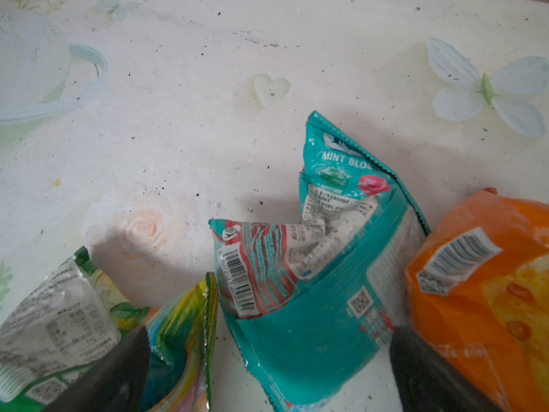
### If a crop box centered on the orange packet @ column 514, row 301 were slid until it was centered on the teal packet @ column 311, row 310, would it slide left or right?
Left.

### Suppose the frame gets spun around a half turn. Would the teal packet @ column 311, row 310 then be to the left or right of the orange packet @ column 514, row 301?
Right.

